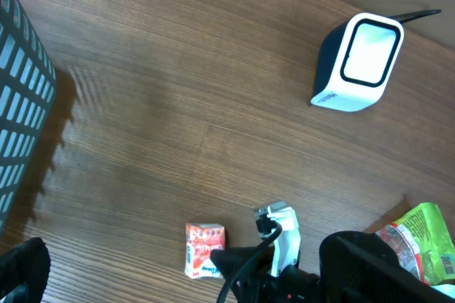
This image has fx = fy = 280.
how far ahead along the gripper direction is the white barcode scanner Answer: 34.1 cm
Please report the left/right offset of the white barcode scanner from the gripper. Answer: right by 24.3 cm
In the gripper's frame of reference, is the white barcode scanner up or down from the jaws' axis, and how much? Answer: up by 4.2 cm
